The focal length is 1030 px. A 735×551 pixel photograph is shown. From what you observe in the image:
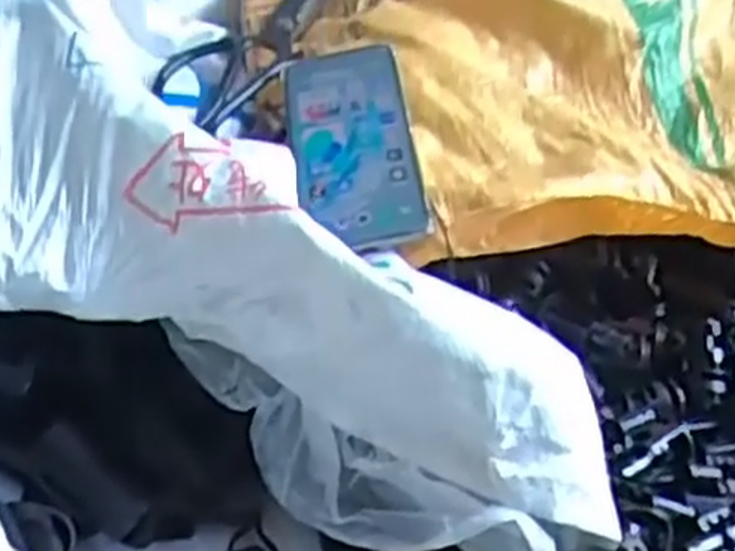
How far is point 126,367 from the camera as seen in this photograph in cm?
48.0

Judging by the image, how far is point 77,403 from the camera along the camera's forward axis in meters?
0.479

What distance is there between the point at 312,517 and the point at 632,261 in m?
0.287

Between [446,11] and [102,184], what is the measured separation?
0.372 m

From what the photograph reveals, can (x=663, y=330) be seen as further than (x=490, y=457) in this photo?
Yes

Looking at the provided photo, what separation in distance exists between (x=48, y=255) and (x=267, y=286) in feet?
0.305

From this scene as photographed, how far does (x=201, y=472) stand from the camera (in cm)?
49.5

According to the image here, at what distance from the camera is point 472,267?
59.1 cm

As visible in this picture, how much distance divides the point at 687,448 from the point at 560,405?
0.138 meters

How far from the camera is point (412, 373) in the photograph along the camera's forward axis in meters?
0.443

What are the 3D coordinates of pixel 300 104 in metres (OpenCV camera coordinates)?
(-0.042, -0.108, 0.649)

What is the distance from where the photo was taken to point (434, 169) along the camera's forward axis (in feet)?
2.066

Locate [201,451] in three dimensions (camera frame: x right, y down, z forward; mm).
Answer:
(-79, 84, 491)

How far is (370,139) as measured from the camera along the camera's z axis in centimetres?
62.1

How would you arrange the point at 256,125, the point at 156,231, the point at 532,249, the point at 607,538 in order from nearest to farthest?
the point at 156,231 → the point at 607,538 → the point at 532,249 → the point at 256,125

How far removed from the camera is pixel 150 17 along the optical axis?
0.697 meters

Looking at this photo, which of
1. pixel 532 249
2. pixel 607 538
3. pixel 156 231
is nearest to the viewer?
pixel 156 231

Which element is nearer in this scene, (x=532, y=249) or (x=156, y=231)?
(x=156, y=231)

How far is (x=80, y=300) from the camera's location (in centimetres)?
44.2

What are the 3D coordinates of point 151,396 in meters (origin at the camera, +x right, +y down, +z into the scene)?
(-0.101, 0.057, 0.482)

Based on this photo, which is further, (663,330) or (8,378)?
(663,330)

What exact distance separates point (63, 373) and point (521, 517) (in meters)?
0.219

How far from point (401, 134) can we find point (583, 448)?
0.234 m
